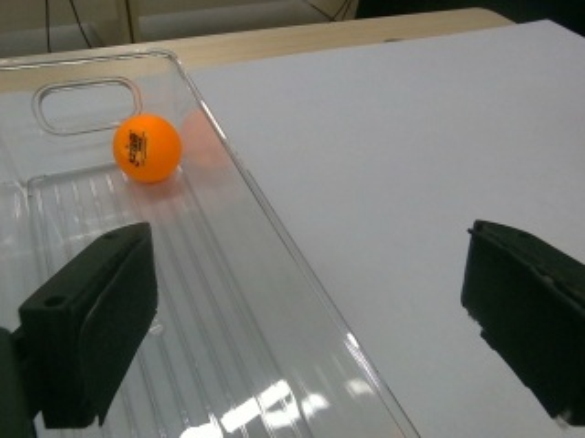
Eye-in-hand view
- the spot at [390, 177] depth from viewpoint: 29.1 cm
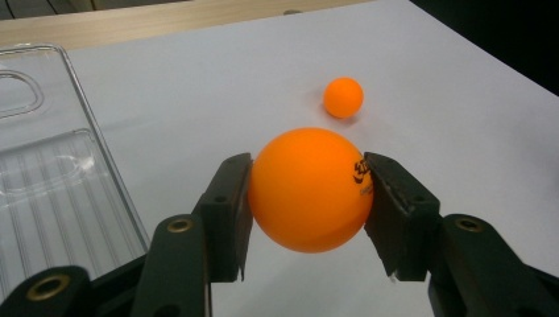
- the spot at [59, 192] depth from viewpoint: 19.2 cm
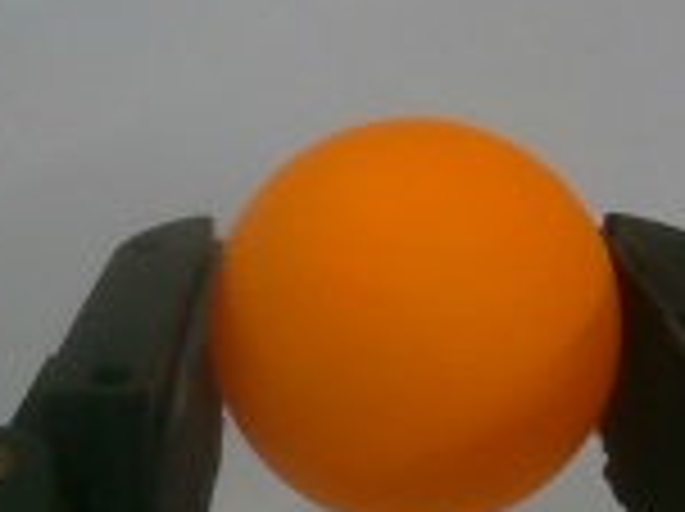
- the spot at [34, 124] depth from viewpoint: 21.4 cm
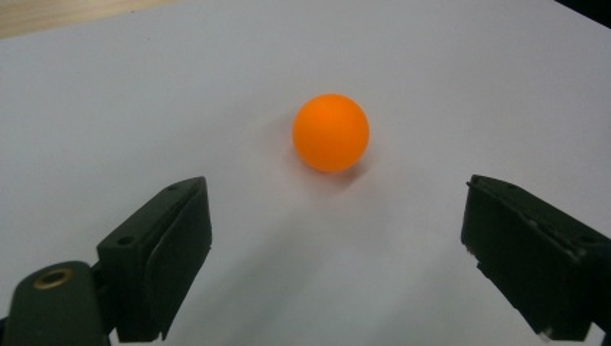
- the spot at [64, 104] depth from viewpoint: 17.4 cm
